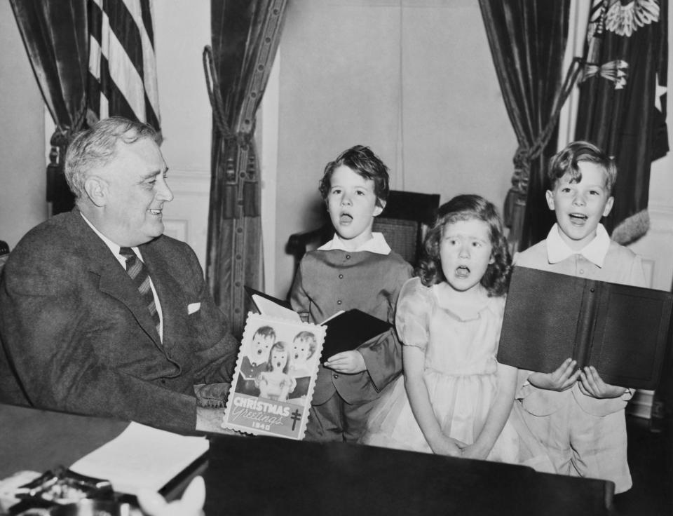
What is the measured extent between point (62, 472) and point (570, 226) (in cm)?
198

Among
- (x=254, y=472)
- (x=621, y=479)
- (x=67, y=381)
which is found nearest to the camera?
(x=254, y=472)

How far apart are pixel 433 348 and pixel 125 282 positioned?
1122 mm

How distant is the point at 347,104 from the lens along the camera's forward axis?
534 cm

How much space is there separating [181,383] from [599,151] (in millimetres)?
1778

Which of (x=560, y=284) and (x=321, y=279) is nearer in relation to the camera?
(x=560, y=284)

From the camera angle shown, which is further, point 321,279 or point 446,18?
point 446,18

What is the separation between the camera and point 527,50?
4562mm

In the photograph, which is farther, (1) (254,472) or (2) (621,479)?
(2) (621,479)

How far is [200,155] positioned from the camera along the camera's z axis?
5508 mm

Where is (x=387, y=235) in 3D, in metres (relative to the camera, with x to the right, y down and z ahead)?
(0.29, -0.13, 3.92)

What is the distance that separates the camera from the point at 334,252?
9.54ft

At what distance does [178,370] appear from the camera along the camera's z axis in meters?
2.37

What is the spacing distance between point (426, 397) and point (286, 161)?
3.42 meters

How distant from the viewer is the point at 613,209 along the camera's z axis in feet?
13.9

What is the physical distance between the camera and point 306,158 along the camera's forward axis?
5480 mm

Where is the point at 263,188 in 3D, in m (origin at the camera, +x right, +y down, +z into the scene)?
(-0.59, -0.56, 5.59)

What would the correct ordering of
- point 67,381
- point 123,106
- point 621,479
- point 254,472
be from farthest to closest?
point 123,106 → point 621,479 → point 67,381 → point 254,472

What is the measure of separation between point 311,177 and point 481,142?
4.45ft

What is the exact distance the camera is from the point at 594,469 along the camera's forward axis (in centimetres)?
257

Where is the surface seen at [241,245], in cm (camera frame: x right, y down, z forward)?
(-73, -9, 523)

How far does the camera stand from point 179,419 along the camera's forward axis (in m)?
2.22

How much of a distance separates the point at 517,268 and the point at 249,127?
3.27 metres
